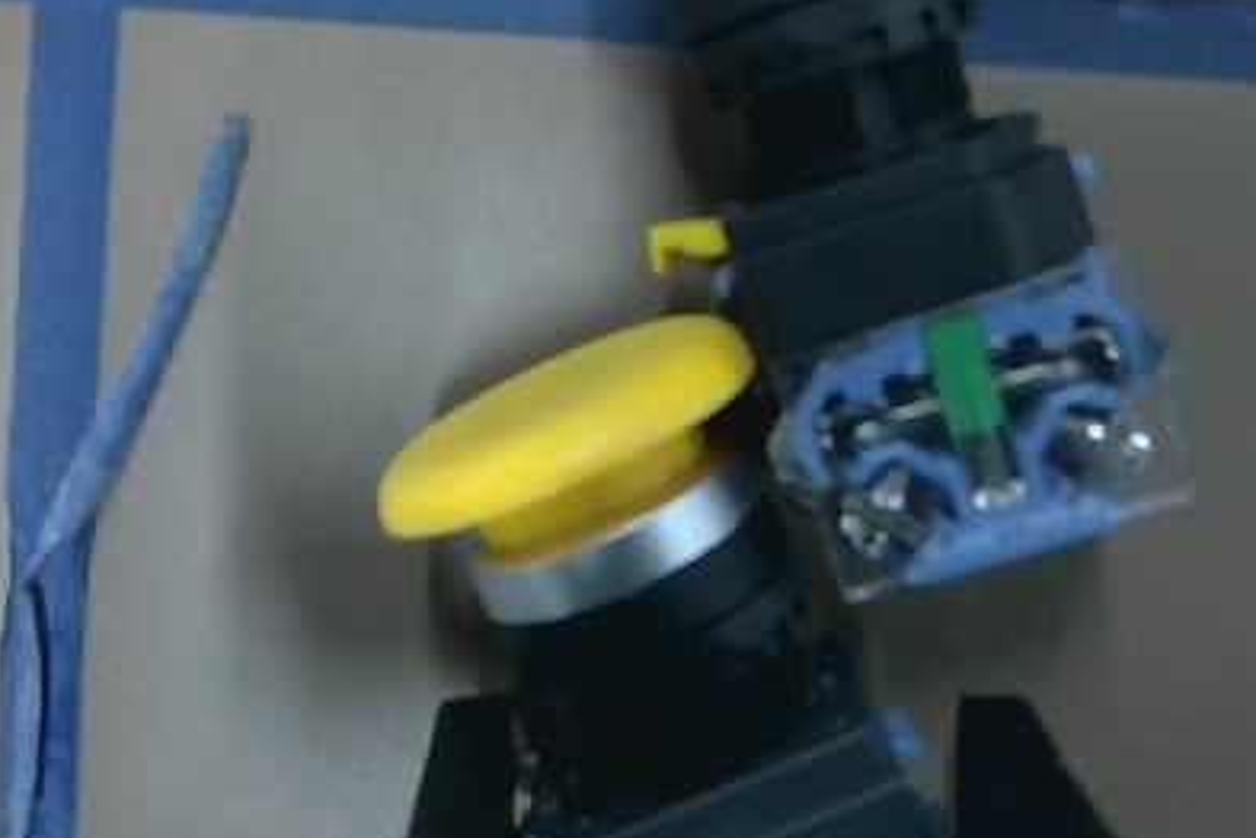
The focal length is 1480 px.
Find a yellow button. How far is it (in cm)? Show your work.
Position in the image: (576, 446)
Endpoints: (395, 533), (753, 362)
Size in the image = sqrt((753 - 395)^2 + (533 - 362)^2) = 397 px
Actual size ≈ 3.7 cm
Depth = focal length * actual size / size in the image = 1480 * 3.7 / 397 = 13.8 cm
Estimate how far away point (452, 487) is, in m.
0.129
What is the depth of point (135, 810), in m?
0.168
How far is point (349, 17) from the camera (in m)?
0.163
